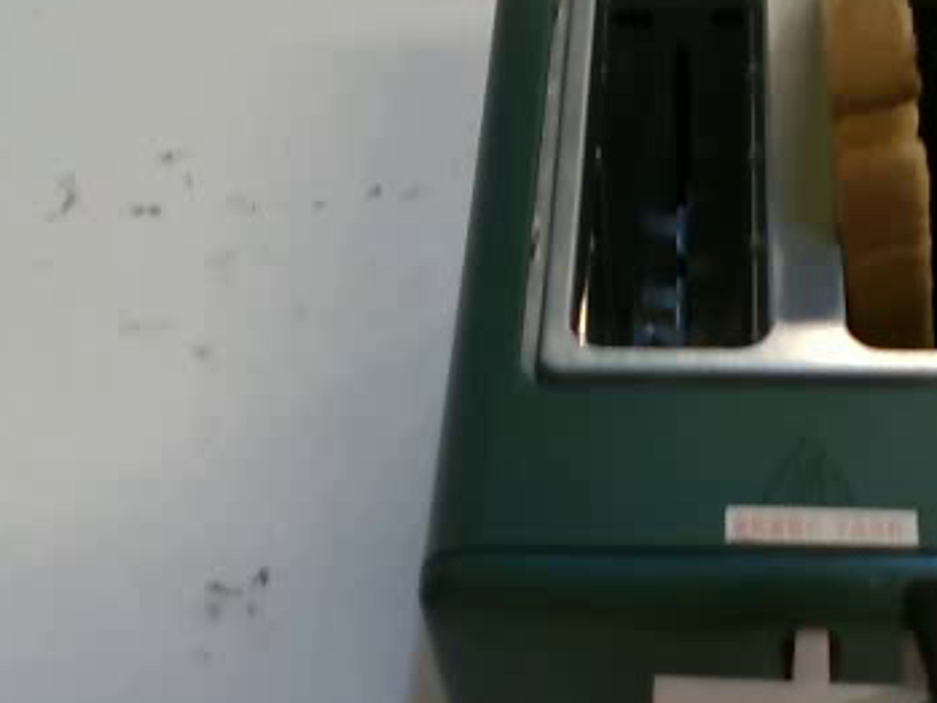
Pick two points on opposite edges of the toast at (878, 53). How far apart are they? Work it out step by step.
True size ~ 1.6 cm
Edge pixels: (824, 58), (918, 51)
Size in pixels = sqrt((918 - 824)**2 + (58 - 51)**2) = 94 px
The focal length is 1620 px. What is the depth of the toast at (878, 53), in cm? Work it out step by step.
Depth = focal length * true size / size in pixels = 1620 * 1.6 / 94 = 27.6 cm
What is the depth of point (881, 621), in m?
0.258
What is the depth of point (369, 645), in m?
0.439
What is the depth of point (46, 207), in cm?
54.0
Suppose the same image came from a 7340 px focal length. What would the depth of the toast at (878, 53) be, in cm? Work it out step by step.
Depth = focal length * true size / size in pixels = 7340 * 1.6 / 94 = 124.9 cm
